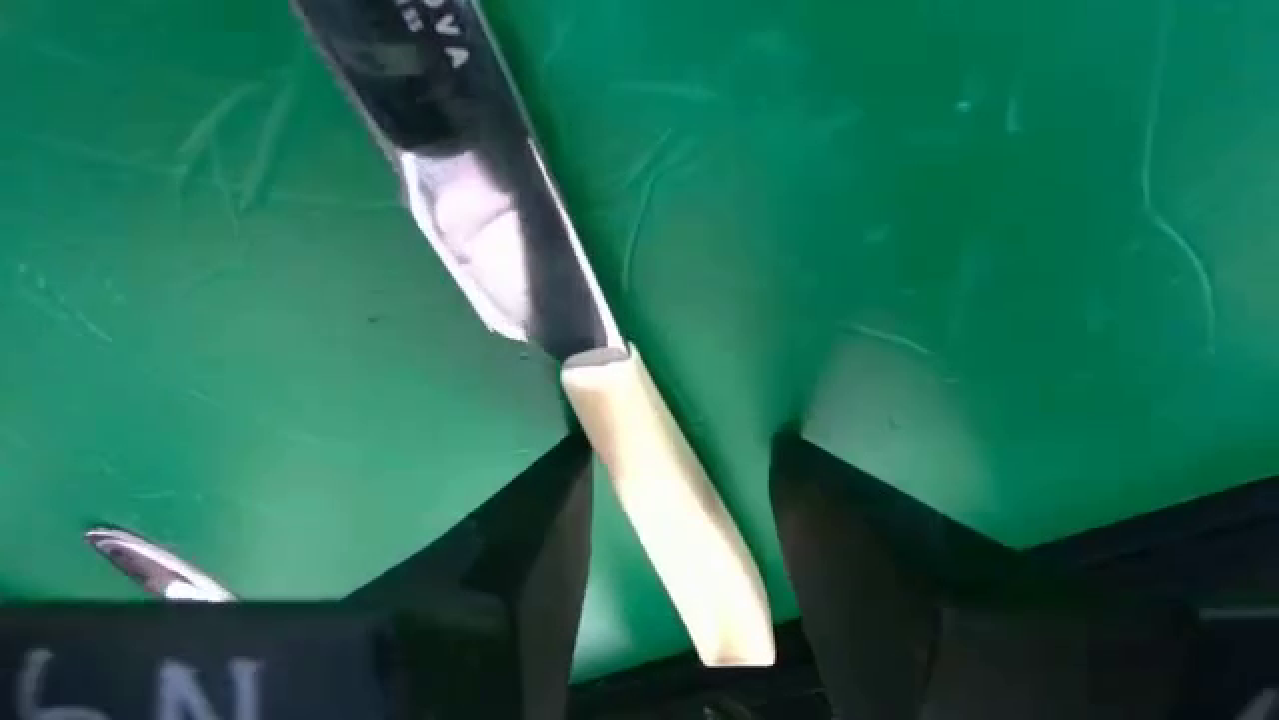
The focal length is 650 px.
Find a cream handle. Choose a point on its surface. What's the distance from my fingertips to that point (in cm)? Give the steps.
Where the fingertips would meet: pixel (704, 469), depth: about 10.9 cm
Cream handle: pixel (672, 507), depth: about 10.5 cm
Forward = object depth - fingertip depth = 10.5 - 10.9 = -0.4 cm
Right of the fingertips: about -0.6 cm
Down from the fingertips: about 0.5 cm
Straight-line distance = sqrt(forward^2 + right^2 + down^2) = sqrt((-0.4)^2 + (-0.6)^2 + 0.5^2) = 0.9 cm
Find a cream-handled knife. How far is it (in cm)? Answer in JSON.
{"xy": [410, 51], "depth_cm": 6.3}
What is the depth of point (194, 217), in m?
0.077
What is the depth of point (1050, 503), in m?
0.117
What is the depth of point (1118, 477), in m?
0.111
